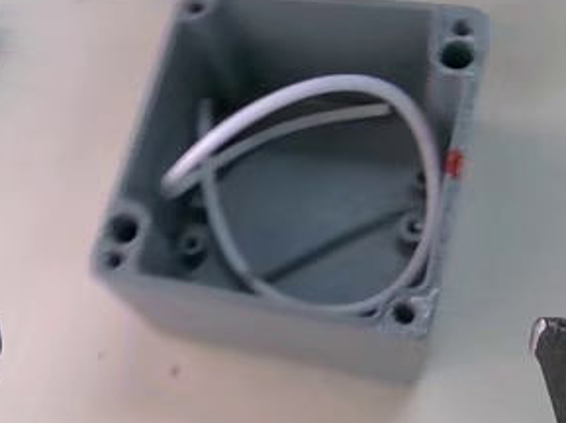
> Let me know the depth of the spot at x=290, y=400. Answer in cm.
18.4 centimeters
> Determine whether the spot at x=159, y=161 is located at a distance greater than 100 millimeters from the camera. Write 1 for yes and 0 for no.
1
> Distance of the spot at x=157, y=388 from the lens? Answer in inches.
7.4 inches
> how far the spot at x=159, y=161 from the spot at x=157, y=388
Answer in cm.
5.7 centimeters
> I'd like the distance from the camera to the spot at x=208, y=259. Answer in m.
0.196 meters
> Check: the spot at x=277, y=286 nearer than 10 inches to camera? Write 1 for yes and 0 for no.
1
